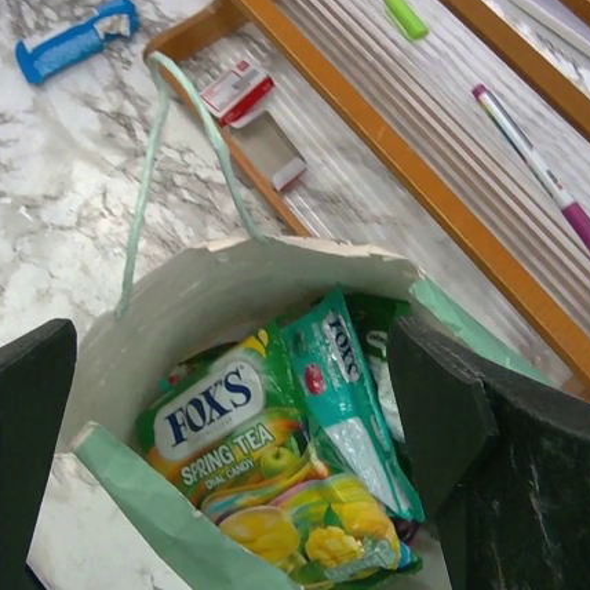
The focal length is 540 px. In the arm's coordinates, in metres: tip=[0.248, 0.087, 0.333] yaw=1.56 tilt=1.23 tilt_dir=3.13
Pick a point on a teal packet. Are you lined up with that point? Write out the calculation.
Teal packet: pixel (350, 390)
Where the gripper would land if it went straight down: (238, 395)
Gap right in the image ≈ 0.065 m
Gap up in the image ≈ 0.004 m
Image right, in the arm's axes = (cos(yaw), sin(yaw)) = (cos(1.56), sin(1.56)) = (0.011, 1.000)
Image up, in the arm's axes = (-sin(yaw), cos(yaw)) = (-1.000, 0.011)
Move = gap right * image right + gap up * image up = 0.065 * (0.011, 1.000) + 0.004 * (-1.000, 0.011) = (-0.003, 0.065) m
New position = tip + move = (0.248, 0.087) + (-0.003, 0.065) = (0.245, 0.152) m
Distance to move = sqrt((-0.003)^2 + 0.065^2) = 0.065 m
Lined up (within 0.02 m)? 0.065 >= 0.02, so no
